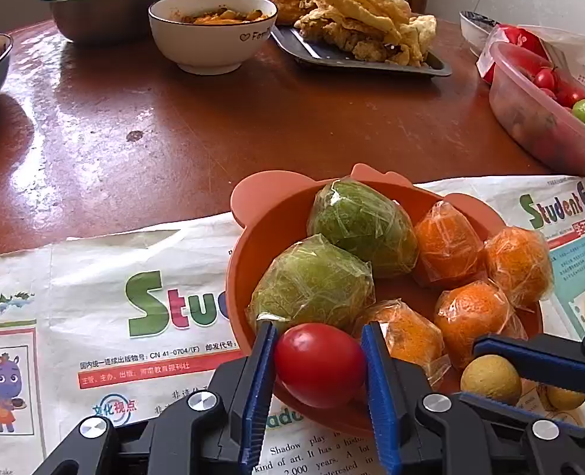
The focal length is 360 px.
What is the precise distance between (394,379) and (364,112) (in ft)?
0.84

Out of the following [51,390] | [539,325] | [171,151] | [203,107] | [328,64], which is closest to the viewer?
[51,390]

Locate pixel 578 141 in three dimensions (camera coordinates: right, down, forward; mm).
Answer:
(267, -94, 256)

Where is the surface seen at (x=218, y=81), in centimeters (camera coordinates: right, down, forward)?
(-6.5, -13.4, 29.1)

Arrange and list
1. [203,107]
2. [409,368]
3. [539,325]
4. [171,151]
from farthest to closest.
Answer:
[203,107]
[171,151]
[539,325]
[409,368]

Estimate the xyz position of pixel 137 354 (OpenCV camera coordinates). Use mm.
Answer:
(-67, 49, 140)

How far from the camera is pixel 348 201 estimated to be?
158 millimetres

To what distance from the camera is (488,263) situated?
0.16 m

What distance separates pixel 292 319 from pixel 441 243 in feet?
0.28

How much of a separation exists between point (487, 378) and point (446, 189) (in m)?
0.16

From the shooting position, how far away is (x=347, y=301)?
131 mm

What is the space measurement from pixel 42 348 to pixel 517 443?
0.18 metres

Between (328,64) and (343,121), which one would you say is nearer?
(343,121)

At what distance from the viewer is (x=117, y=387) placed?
0.13 metres

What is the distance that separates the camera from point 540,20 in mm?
670

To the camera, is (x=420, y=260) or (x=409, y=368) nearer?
(x=409, y=368)

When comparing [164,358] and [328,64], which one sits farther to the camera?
[328,64]

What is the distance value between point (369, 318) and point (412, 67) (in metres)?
0.31

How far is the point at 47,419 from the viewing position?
0.11m

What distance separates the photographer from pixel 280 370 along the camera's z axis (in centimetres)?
10.7

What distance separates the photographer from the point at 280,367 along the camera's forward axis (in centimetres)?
10.6

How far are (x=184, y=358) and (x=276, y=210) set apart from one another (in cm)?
7.9

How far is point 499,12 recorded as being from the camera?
77.2 cm
